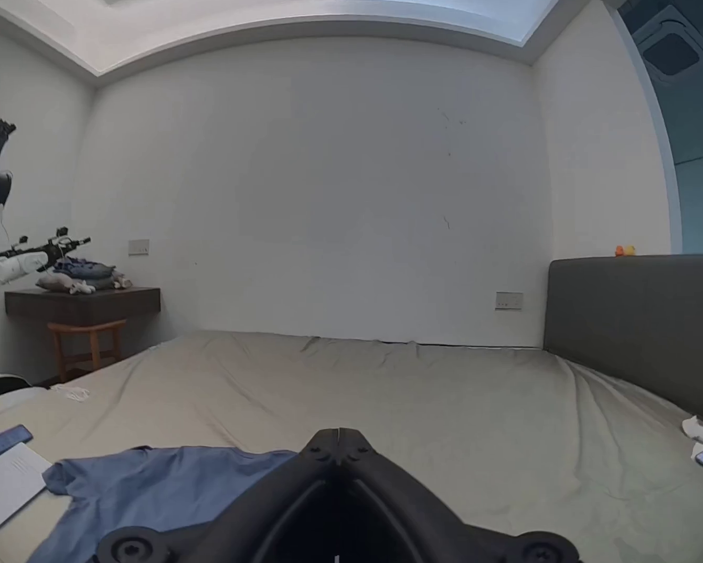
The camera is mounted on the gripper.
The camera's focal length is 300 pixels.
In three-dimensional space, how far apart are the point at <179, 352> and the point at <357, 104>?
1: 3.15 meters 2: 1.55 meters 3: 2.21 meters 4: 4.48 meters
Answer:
2: 1.55 meters
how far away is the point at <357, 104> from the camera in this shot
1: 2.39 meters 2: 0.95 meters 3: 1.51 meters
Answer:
3: 1.51 meters
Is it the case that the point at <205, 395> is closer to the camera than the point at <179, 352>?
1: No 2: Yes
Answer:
2: Yes
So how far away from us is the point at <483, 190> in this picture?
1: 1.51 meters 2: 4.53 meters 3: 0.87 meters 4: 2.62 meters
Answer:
1: 1.51 meters
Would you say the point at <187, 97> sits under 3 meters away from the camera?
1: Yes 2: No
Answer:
1: Yes
